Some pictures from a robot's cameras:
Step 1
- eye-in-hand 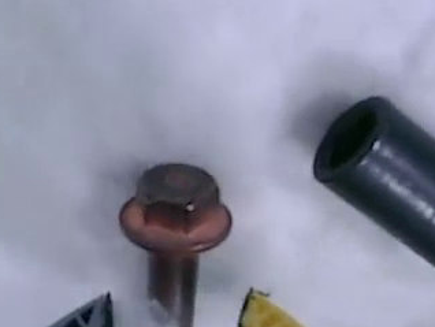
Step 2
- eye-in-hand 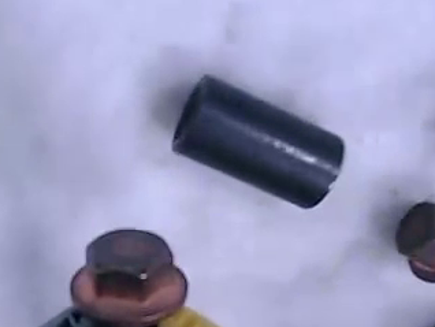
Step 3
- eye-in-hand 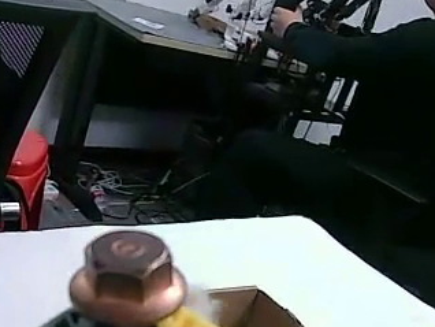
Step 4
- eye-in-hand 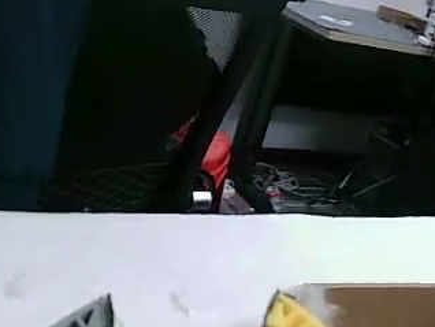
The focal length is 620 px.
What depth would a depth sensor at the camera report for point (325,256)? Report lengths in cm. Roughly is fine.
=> 49 centimetres.
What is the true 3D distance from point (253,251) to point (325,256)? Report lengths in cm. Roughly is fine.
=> 6 centimetres.
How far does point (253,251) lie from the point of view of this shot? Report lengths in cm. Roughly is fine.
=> 46 centimetres.
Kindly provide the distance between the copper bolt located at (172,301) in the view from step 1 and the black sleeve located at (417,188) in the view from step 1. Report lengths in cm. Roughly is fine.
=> 5 centimetres.
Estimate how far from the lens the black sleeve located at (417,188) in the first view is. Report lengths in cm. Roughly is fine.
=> 10 centimetres.
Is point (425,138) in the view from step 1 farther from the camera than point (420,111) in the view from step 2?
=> Nope.
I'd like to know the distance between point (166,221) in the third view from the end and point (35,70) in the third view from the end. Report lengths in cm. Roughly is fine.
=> 4 centimetres.
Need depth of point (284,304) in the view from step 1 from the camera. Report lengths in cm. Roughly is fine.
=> 13 centimetres.
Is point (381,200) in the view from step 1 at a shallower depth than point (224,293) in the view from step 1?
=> Yep.
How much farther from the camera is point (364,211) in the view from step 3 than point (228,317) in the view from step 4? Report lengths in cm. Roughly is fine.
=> 115 centimetres.
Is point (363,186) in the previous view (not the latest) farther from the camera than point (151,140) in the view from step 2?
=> Yep.
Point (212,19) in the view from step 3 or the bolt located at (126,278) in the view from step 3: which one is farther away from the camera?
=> Point (212,19) in the view from step 3.
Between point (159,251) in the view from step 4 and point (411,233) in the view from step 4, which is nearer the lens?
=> Point (159,251) in the view from step 4.
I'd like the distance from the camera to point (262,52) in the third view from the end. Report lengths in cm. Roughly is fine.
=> 13 centimetres.
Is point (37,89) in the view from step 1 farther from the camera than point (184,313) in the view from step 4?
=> Nope.
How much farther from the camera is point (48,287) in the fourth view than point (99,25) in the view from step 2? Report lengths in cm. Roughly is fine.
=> 23 centimetres.
